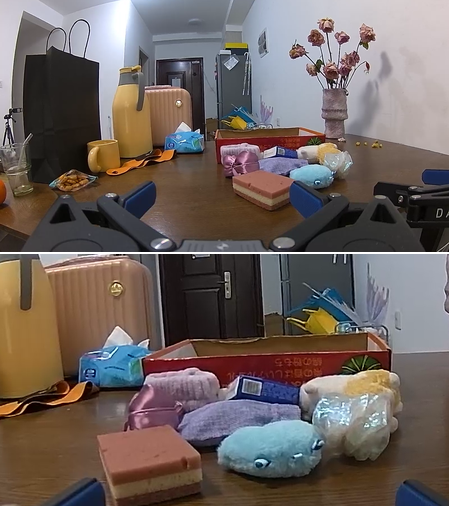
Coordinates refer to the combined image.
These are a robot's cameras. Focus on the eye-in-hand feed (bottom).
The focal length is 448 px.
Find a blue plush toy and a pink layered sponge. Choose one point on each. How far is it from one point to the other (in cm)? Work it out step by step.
Blue plush toy: at (271, 448), depth ≈ 34.8 cm
Pink layered sponge: at (149, 464), depth ≈ 31.7 cm
Difference across the image ≈ 9.1 cm
Depth difference = 34.8 - 31.7 = 3.1 cm
Distance = √(difference across the image² + depth difference²) = √(9.1² + 3.1²) = 9.6 cm
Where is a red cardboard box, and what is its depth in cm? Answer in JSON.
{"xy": [268, 358], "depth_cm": 56.4}
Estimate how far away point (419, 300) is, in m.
1.818
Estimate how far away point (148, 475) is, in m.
0.316
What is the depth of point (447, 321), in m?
1.513
